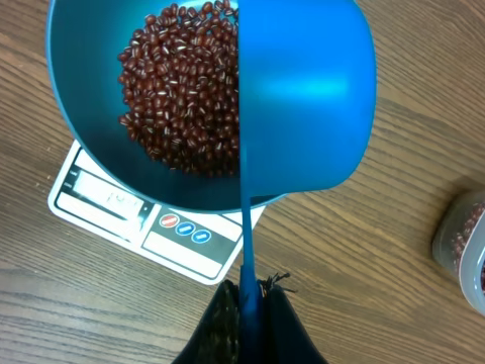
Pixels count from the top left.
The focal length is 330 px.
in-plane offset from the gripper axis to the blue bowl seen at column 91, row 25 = Left 3.9 in, up 2.9 in.
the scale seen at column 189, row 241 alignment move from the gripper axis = Left 2.3 in, down 3.4 in.
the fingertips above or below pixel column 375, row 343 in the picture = Above.
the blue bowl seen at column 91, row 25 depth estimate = 7.4 in.
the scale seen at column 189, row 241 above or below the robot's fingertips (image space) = Above.
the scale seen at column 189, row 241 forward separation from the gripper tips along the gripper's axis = 6.0 in.
